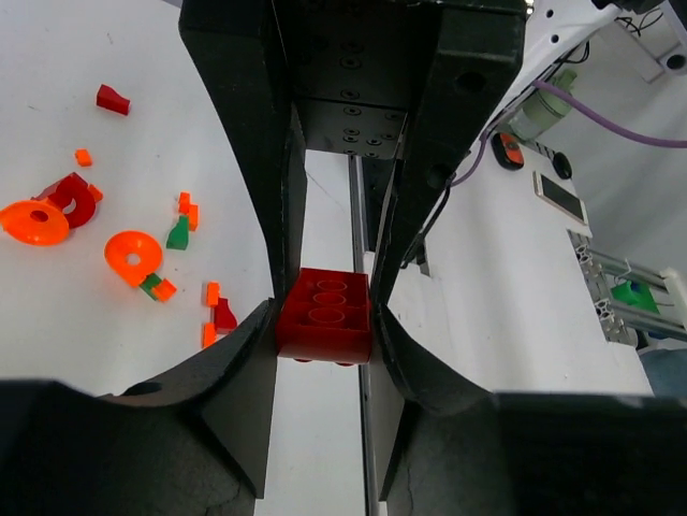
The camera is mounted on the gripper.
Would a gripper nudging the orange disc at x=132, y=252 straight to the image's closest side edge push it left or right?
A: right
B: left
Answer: B: left
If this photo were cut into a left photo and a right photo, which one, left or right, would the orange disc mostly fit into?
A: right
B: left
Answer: B: left
